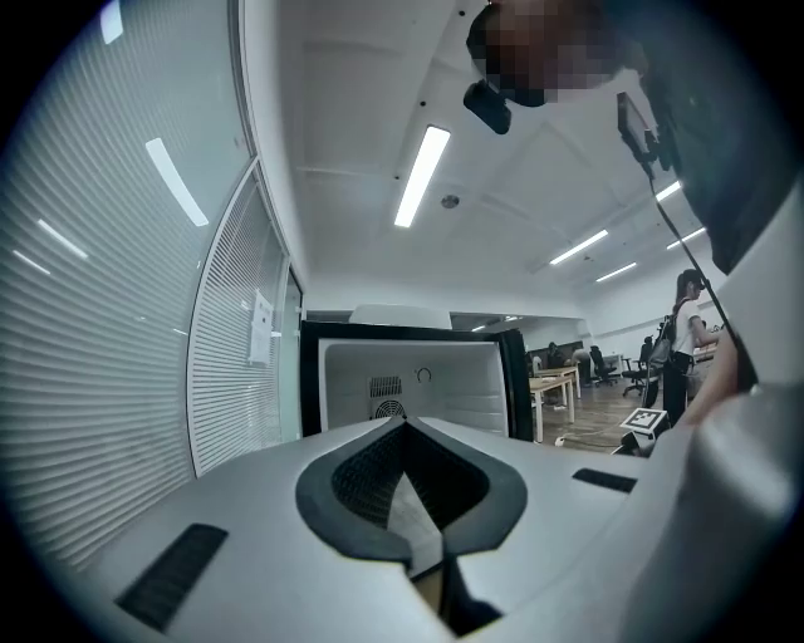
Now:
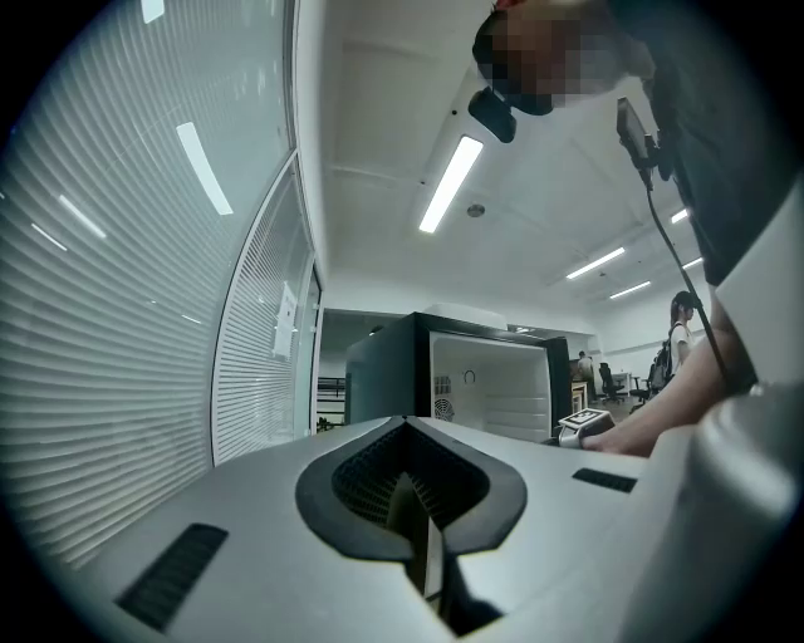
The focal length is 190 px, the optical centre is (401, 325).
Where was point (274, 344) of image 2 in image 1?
[250, 352]
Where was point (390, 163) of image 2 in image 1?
[361, 160]
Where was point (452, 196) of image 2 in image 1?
[424, 188]
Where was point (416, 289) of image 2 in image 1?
[398, 285]
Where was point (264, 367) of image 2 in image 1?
[241, 375]
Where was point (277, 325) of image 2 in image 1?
[251, 333]
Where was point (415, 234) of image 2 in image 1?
[391, 229]
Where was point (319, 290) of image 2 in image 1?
[300, 293]
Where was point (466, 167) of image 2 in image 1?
[435, 158]
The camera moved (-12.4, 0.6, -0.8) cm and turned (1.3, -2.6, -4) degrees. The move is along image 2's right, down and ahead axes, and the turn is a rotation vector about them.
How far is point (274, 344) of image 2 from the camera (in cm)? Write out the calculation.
In image 1: (250, 352)
Lens distortion: too large to triangulate
Estimated depth ~ 106.5 cm
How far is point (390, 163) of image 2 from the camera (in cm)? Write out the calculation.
In image 1: (361, 160)
Lens distortion: too large to triangulate
Estimated depth ~ 194.9 cm
